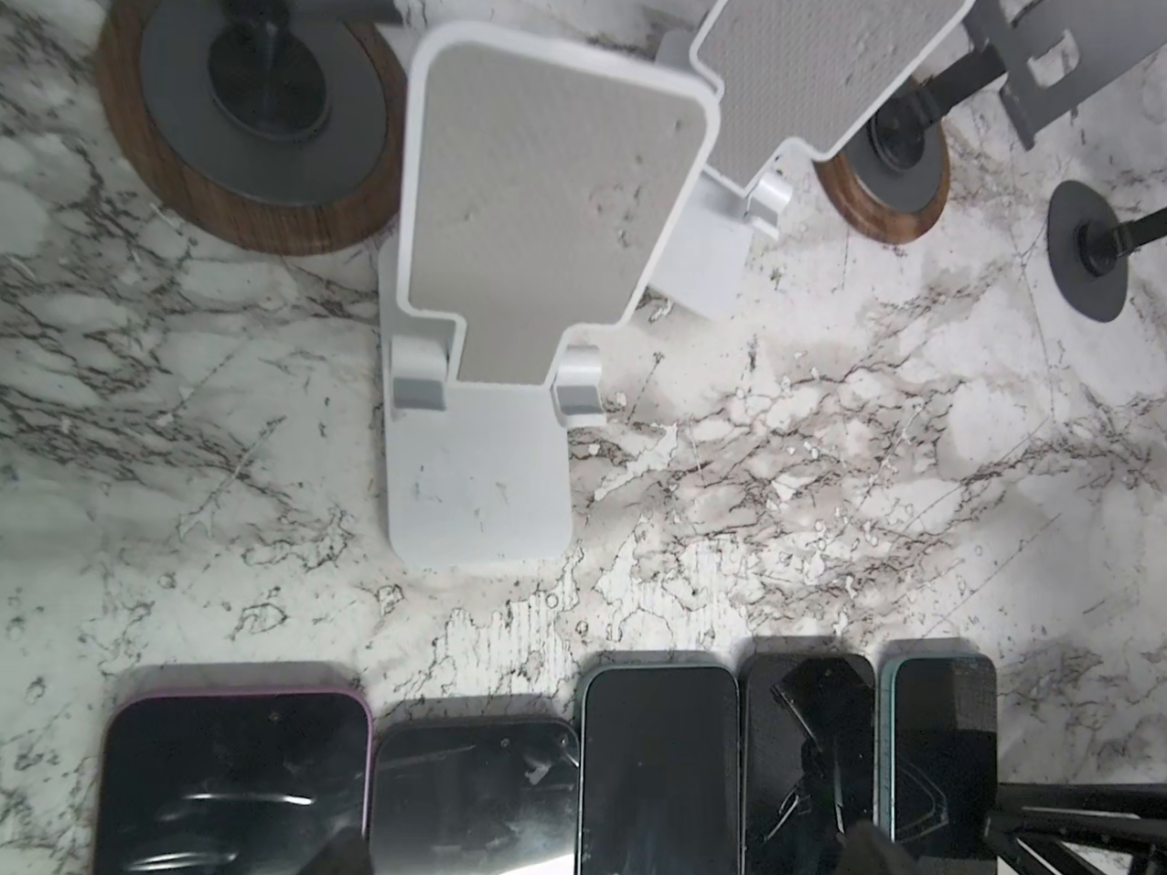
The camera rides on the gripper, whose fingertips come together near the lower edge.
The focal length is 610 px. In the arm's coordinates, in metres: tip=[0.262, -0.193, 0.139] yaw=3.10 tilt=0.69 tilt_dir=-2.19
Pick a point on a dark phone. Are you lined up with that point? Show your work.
Dark phone: pixel (477, 782)
Spot straight below the gripper: (442, 703)
Error right in the image ≈ 0.010 m
Error up in the image ≈ -0.024 m
Image right, in the arm's axes = (cos(yaw), sin(yaw)) = (cos(3.10), sin(3.10)) = (-0.999, 0.042)
Image up, in the arm's axes = (-sin(yaw), cos(yaw)) = (-0.042, -0.999)
Move = error right · image right + error up · image up = 0.010 · (-0.999, 0.042) + (-0.024) · (-0.042, -0.999) = (-0.009, 0.024) m
Goal = tip + move = (0.262, -0.193) + (-0.009, 0.024) = (0.253, -0.169) m
Distance to move = √((-0.009)² + 0.024²) = 0.026 m
Lined up (within 0.02 m)? 0.026 ≥ 0.02, so no
